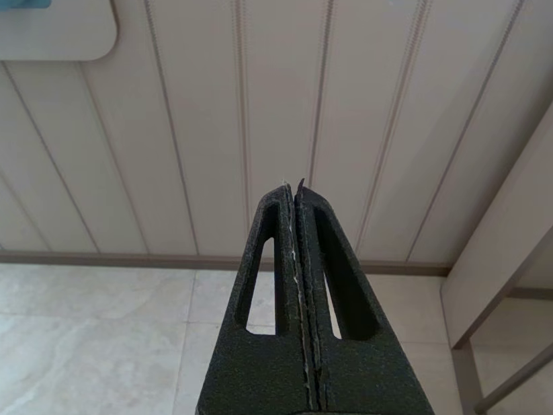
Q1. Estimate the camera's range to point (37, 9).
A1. 52.8 cm.

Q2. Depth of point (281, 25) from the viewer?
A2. 54.7 cm.

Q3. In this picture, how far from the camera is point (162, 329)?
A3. 98.9 cm.

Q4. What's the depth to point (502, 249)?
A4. 76.8 cm.

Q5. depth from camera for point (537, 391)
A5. 92.9 cm.

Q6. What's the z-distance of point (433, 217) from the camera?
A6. 90.9 cm.

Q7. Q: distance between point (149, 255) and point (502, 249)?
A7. 76.9 cm.

